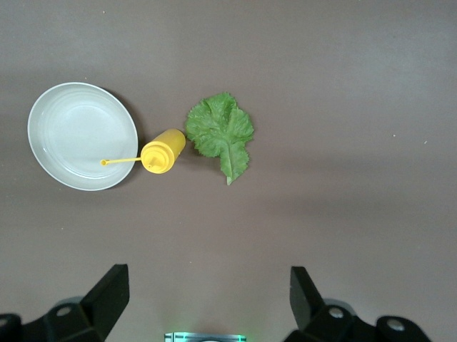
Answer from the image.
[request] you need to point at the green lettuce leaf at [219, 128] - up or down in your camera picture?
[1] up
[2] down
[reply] 1
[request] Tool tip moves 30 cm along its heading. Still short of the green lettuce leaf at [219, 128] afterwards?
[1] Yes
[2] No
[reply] 1
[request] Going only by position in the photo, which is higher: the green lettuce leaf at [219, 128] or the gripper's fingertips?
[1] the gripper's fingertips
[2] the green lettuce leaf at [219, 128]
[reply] 2
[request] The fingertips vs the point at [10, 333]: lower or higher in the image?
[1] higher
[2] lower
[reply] 1
